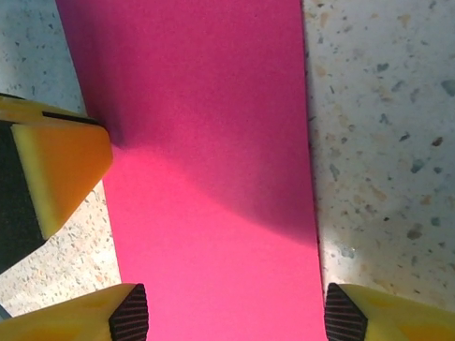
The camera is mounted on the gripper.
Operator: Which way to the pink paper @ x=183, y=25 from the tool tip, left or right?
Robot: left
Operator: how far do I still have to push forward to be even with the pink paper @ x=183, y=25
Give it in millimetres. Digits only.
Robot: 49
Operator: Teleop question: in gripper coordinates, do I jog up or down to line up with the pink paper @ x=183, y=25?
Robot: up
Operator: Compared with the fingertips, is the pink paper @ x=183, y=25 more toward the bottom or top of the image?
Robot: top
